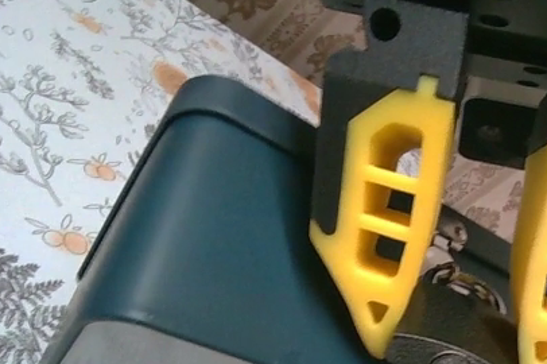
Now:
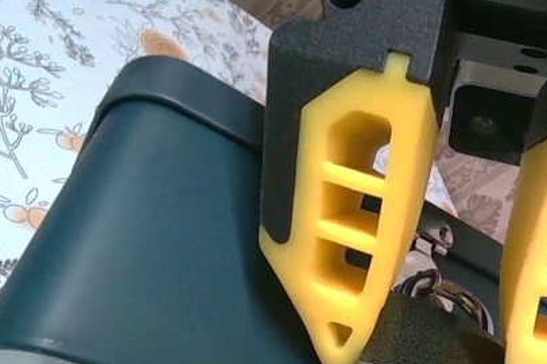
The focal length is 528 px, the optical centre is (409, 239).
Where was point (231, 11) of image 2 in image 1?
[233, 40]
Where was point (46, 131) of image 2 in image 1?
[75, 161]
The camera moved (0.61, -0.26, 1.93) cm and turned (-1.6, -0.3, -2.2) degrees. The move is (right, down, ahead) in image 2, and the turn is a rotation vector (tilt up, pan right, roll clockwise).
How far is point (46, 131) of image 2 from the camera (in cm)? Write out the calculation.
In image 1: (75, 161)
Lens distortion: too large to triangulate
Depth by eye ≈ 26.7 cm
